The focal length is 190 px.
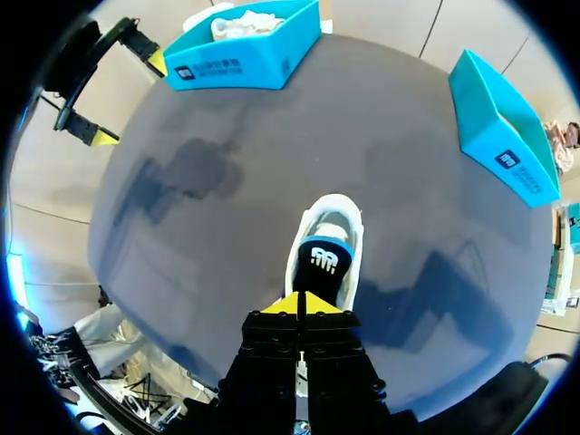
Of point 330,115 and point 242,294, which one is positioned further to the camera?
point 330,115

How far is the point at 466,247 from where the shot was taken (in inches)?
10.22

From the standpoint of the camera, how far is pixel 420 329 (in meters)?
0.249

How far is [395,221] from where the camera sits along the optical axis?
27.9 centimetres

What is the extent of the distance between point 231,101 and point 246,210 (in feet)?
0.848

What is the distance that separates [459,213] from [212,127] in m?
0.519

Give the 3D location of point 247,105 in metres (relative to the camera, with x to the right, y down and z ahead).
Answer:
(-0.115, -0.244, 0.332)

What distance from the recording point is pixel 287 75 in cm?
32.2

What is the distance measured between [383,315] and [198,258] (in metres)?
0.327

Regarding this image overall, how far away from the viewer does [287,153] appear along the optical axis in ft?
1.010

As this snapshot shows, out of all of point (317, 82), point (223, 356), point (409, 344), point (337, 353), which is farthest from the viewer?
point (317, 82)

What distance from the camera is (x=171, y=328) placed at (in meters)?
0.281

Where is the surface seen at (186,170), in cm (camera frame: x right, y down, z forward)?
(-23.5, -10.5, 32.3)

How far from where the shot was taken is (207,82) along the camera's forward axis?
33.4cm

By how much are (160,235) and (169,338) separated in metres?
0.226

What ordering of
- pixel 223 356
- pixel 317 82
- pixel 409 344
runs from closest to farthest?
pixel 409 344
pixel 223 356
pixel 317 82

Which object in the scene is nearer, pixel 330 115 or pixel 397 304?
pixel 397 304

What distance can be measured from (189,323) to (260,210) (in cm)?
26.0

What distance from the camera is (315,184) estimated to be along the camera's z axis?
0.973 ft

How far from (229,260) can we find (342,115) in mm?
325

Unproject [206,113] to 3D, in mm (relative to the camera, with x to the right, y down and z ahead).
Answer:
(-219, -248, 341)

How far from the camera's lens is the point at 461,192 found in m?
0.274

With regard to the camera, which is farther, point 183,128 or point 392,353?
point 183,128
